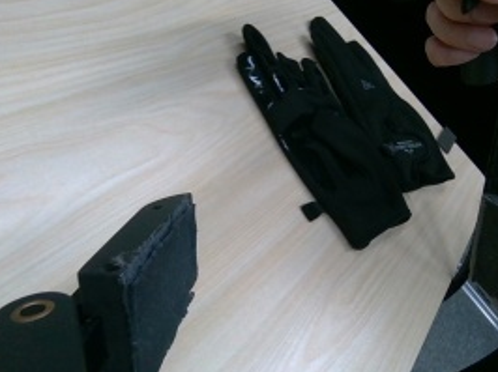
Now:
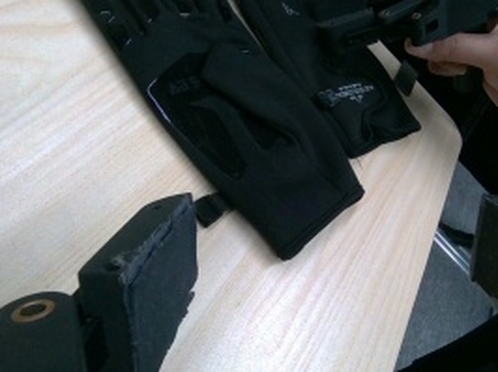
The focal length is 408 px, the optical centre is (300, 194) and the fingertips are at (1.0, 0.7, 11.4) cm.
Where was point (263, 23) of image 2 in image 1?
[348, 95]
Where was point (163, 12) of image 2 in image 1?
[290, 87]
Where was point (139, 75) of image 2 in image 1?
[274, 125]
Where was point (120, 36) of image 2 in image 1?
[266, 101]
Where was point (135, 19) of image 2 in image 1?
[274, 91]
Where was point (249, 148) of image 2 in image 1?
[338, 176]
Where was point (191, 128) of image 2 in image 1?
[303, 160]
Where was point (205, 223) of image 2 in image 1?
[310, 219]
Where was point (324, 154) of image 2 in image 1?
[385, 184]
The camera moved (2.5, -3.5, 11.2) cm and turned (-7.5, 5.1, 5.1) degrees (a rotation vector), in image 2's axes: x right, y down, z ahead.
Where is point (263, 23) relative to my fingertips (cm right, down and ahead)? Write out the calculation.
Same point in image 1: (348, 95)
Lens distortion: small
Without the rotation = (348, 95) rotated by (7.5, -5.1, -5.1) degrees = (301, 35)
Parallax in x = 301 - 263 = 38 px
Pixels from centre = 301 - 300 = 1 px
Depth = (focal length * move right - pixels from centre * move ahead) / parallax = (408 * 2.5 - 1 * 11.2) / 38 = (1020 - 11.2) / 38 = 1008.8 / 38 = 26.5 cm
Right of the camera = (x - centre x) * depth / focal length = (263 - 300) * 26.5 / 408 = -2.4 cm
Down from the camera = (y - centre y) * depth / focal length = (23 - 194) * 26.5 / 408 = -11.1 cm
Offset = (right, down, depth) - fingertips = (-2.4, -11.1, 26.5) - (1.0, 0.7, 11.4) = (-3.4, -11.8, 15.1) cm
Between the fingers? no
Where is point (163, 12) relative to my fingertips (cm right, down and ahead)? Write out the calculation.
Same point in image 1: (290, 87)
Lens distortion: small
Without the rotation = (290, 87) rotated by (7.5, -5.1, -5.1) degrees = (240, 30)
Parallax in x = 240 - 163 = 77 px
Pixels from centre = 240 - 300 = -60 px
Depth = (focal length * move right - pixels from centre * move ahead) / parallax = (408 * 2.5 - (-60) * 11.2) / 77 = (1020 - (-672)) / 77 = 1692 / 77 = 22.0 cm
Right of the camera = (x - centre x) * depth / focal length = (163 - 300) * 22.0 / 408 = -7.4 cm
Down from the camera = (y - centre y) * depth / focal length = (12 - 194) * 22.0 / 408 = -9.8 cm
Offset = (right, down, depth) - fingertips = (-7.4, -9.8, 22.0) - (1.0, 0.7, 11.4) = (-8.4, -10.5, 10.6) cm
Between the fingers? no
